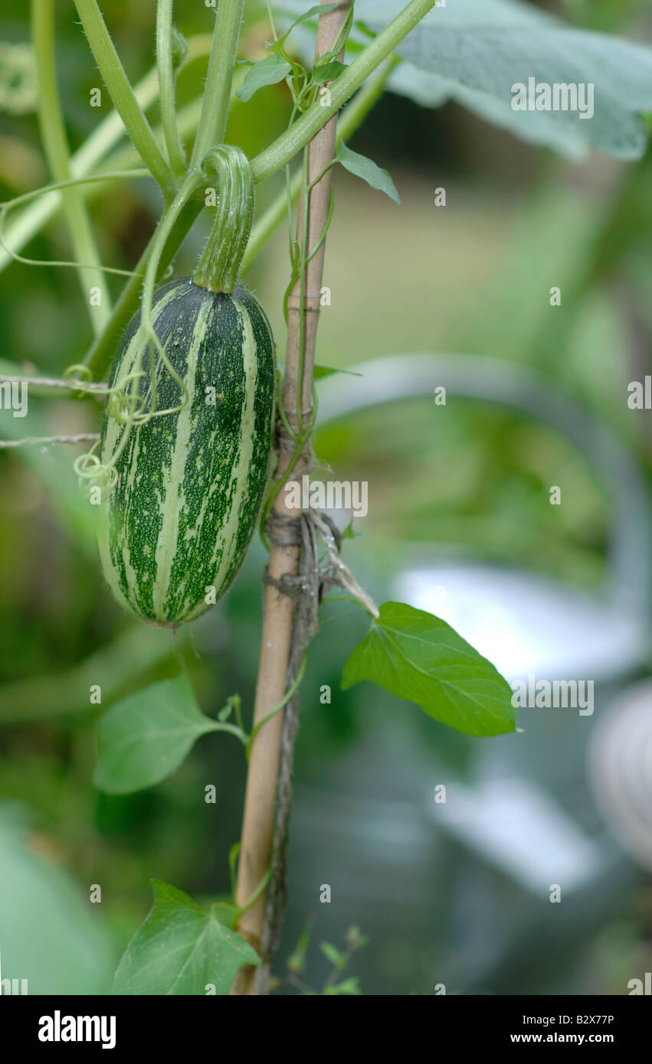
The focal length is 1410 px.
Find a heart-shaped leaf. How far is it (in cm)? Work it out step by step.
Position in the image: (431, 670)
Opposite edges: (368, 634), (515, 719)
Apparent span = √((515 − 368)² + (719 − 634)²) = 170 px
Real span ≈ 6.9 cm
Depth = focal length × real span ÷ apparent span = 1410 × 6.9 ÷ 170 = 57.2 cm
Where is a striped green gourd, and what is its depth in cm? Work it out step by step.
Position in the image: (198, 442)
Opposite edges: (160, 624), (240, 155)
Apparent span = √((240 − 160)² + (624 − 155)²) = 476 px
Real span ≈ 18.7 cm
Depth = focal length × real span ÷ apparent span = 1410 × 18.7 ÷ 476 = 55.4 cm
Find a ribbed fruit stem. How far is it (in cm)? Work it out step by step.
Position in the image: (227, 218)
Opposite edges: (220, 291), (234, 145)
Apparent span = √((234 − 220)² + (291 − 145)²) = 147 px
Real span ≈ 5.5 cm
Depth = focal length × real span ÷ apparent span = 1410 × 5.5 ÷ 147 = 52.8 cm
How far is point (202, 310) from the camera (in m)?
0.553
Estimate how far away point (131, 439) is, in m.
0.551
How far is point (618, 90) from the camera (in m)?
0.721
